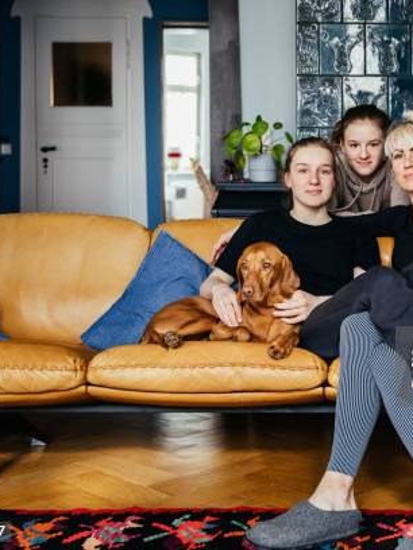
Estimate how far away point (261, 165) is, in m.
4.273
